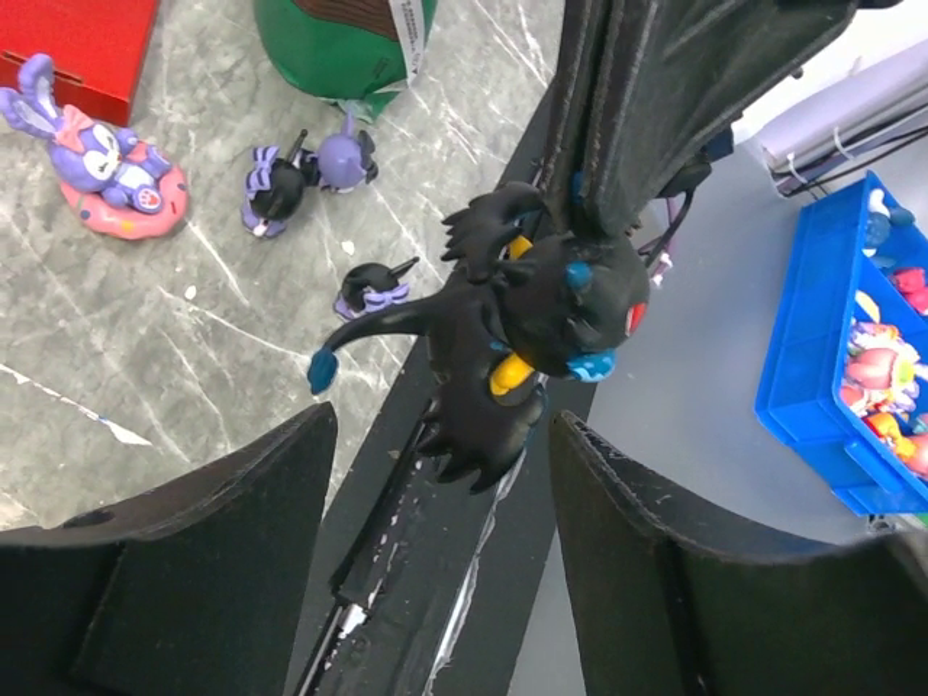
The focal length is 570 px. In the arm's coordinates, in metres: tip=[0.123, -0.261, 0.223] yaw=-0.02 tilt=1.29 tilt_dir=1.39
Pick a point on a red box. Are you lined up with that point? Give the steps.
Red box: pixel (94, 39)
Where the gripper would land if lowered straight down: (439, 419)
Error right in the picture ≈ -0.137 m
Error up in the picture ≈ 0.239 m
Picture right, in the arm's axes = (cos(yaw), sin(yaw)) = (cos(-0.02), sin(-0.02)) = (1.000, -0.020)
Picture up, in the arm's axes = (-sin(yaw), cos(yaw)) = (0.020, 1.000)
Move = error right × picture right + error up × picture up = -0.137 × (1.000, -0.020) + 0.239 × (0.020, 1.000) = (-0.132, 0.242) m
New position = tip + move = (0.123, -0.261) + (-0.132, 0.242) = (-0.009, -0.019) m
Distance to move = √((-0.132)² + 0.242²) = 0.276 m
Lined up (within 0.02 m)? 0.276 ≥ 0.02, so no
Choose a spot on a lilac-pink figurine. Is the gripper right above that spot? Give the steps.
Lilac-pink figurine: pixel (121, 184)
Where the gripper would land if lowered straight down: (439, 419)
Error right in the picture ≈ -0.107 m
Error up in the picture ≈ 0.153 m
Picture right, in the arm's axes = (cos(yaw), sin(yaw)) = (cos(-0.02), sin(-0.02)) = (1.000, -0.020)
Picture up, in the arm's axes = (-sin(yaw), cos(yaw)) = (0.020, 1.000)
Move = error right × picture right + error up × picture up = -0.107 × (1.000, -0.020) + 0.153 × (0.020, 1.000) = (-0.104, 0.155) m
New position = tip + move = (0.123, -0.261) + (-0.104, 0.155) = (0.019, -0.106) m
Distance to move = √((-0.104)² + 0.155²) = 0.187 m
Lined up (within 0.02 m)? 0.187 ≥ 0.02, so no
